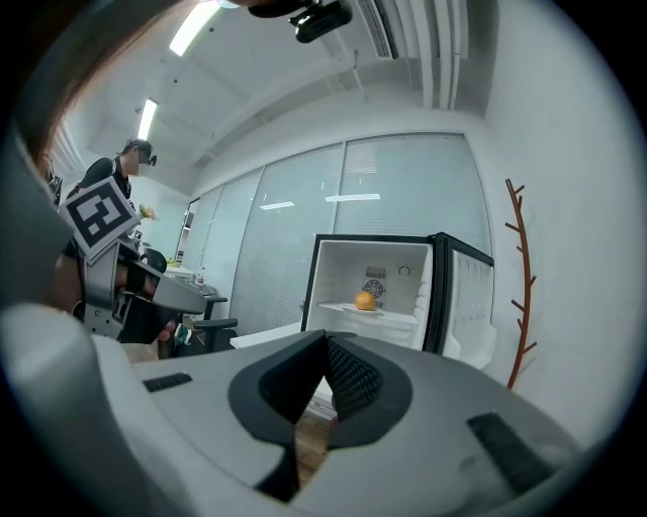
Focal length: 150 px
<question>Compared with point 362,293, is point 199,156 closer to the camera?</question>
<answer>No.</answer>
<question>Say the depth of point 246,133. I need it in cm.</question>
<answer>231.6</answer>
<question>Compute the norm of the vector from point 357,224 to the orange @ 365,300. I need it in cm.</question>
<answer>67.9</answer>
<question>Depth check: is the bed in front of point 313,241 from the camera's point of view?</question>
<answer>Bed not visible.</answer>
